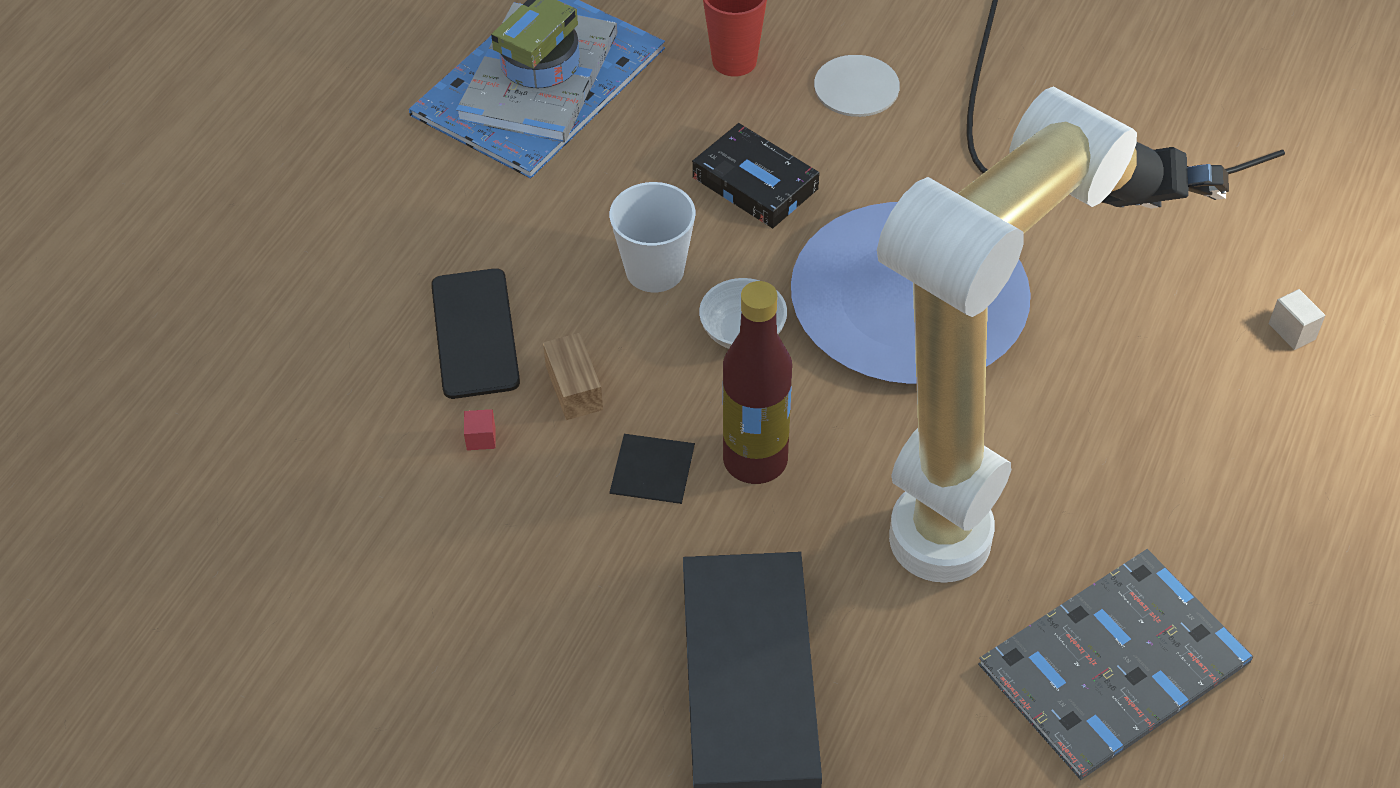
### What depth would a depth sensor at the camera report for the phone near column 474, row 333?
About 5.9 ft

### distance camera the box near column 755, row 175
About 6.2 ft

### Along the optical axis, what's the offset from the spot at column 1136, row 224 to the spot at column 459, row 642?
About -0.9 ft

